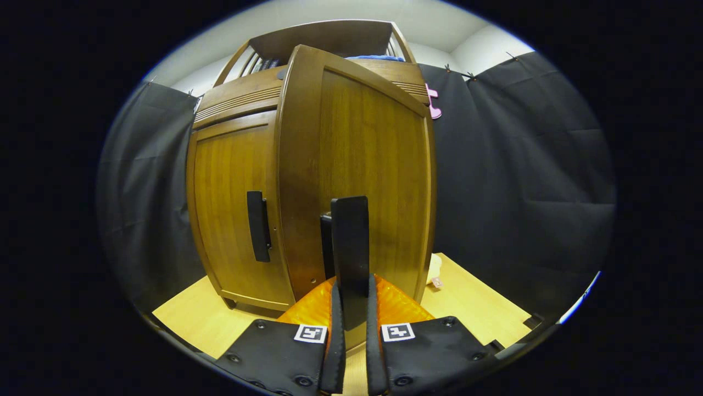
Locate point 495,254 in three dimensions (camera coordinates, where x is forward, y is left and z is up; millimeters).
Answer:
(282, -321, -134)

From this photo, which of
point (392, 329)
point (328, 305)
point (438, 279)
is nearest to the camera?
point (392, 329)

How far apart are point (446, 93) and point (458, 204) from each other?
284 mm

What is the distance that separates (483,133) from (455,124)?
0.294ft

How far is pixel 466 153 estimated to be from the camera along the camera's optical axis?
302 millimetres

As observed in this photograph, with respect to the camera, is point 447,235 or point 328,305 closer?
point 328,305

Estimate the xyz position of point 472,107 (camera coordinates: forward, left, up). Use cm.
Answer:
(28.9, -28.9, 25.9)

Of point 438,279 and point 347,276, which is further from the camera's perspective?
point 438,279

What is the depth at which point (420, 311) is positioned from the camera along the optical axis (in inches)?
2.83

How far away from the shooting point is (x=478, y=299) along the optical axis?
14.7 centimetres

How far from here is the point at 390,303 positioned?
8.4 centimetres

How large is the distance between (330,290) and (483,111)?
1.637 ft

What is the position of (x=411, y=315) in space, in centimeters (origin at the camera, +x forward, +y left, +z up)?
(6.9, -3.1, -6.7)

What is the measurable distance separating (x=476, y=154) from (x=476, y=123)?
0.305 feet

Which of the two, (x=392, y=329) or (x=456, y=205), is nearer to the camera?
(x=392, y=329)

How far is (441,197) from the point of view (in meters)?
0.311

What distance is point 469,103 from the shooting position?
0.941 feet

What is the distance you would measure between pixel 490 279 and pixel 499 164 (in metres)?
0.301

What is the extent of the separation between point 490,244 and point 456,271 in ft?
0.498

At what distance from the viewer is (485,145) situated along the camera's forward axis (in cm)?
30.1

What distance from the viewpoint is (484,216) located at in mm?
318

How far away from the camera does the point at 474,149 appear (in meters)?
0.302

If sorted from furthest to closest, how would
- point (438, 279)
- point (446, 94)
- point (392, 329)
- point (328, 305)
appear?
point (446, 94) → point (438, 279) → point (328, 305) → point (392, 329)
